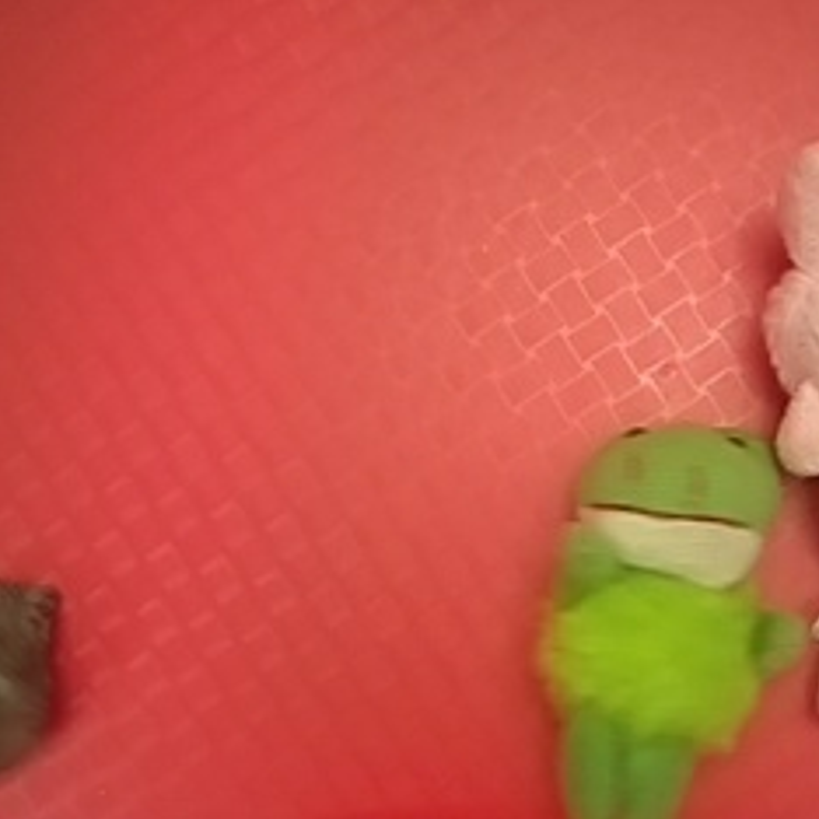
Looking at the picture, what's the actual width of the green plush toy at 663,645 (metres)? about 0.048 m
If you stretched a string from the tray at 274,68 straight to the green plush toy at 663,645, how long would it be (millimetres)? about 143 mm
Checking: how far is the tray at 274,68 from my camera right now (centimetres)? about 23.9 cm
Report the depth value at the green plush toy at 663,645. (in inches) about 8.2 in
